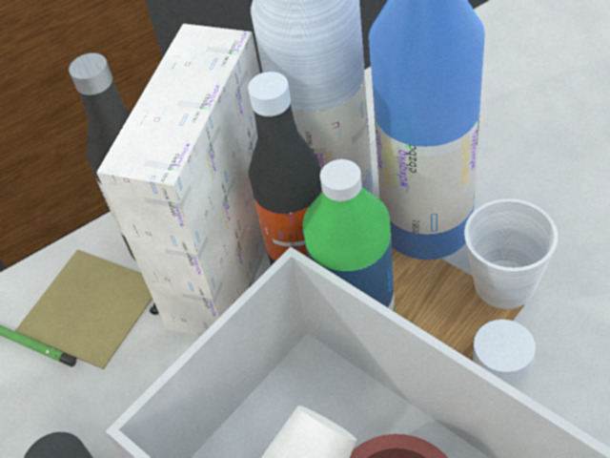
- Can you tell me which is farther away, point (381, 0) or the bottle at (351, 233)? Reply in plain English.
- That's point (381, 0).
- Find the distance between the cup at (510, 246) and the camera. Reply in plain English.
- Looks like 31.4 inches.
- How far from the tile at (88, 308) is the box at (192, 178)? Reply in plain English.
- Roughly 9.7 inches.
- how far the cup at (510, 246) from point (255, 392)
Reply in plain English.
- It's about 10.4 inches.
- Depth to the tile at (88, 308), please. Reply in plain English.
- It's roughly 32.8 inches from the lens.
